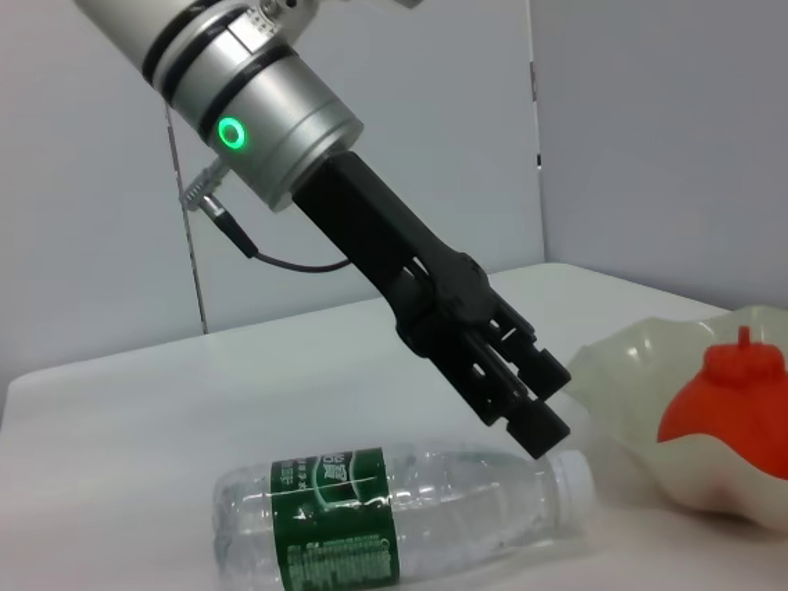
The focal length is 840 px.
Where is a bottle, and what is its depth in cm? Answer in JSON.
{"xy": [387, 514], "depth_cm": 38.1}
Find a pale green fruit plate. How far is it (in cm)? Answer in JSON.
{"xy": [622, 369], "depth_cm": 51.5}
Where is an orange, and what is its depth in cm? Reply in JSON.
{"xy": [726, 404], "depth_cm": 41.2}
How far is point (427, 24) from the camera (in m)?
0.879
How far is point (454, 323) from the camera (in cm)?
37.1
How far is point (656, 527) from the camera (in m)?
0.418
